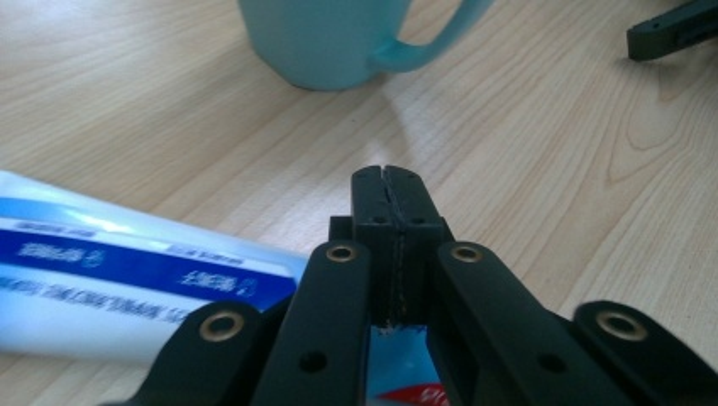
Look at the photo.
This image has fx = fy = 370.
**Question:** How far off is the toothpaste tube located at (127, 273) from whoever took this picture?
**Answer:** 0.106 meters or so.

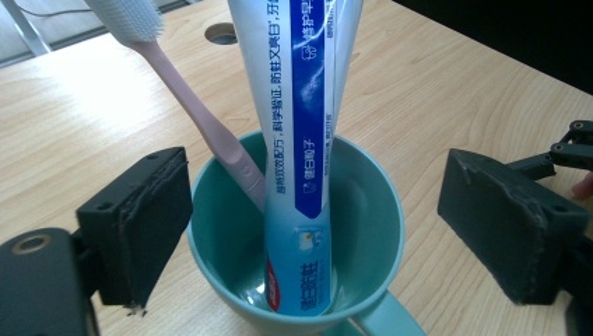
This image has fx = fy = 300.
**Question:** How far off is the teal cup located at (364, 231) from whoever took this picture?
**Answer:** 0.157 meters or so.

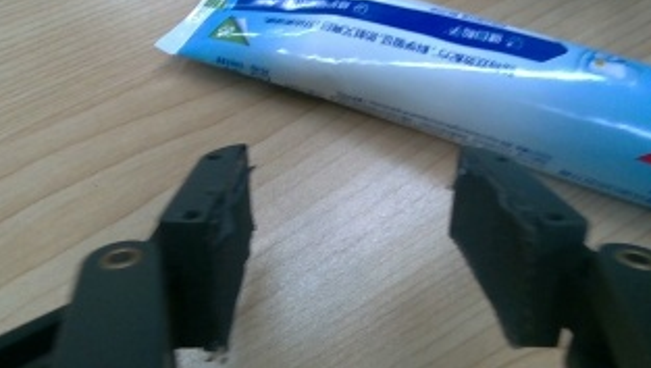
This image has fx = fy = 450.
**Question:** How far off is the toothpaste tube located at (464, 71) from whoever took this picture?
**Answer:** 0.129 meters or so.

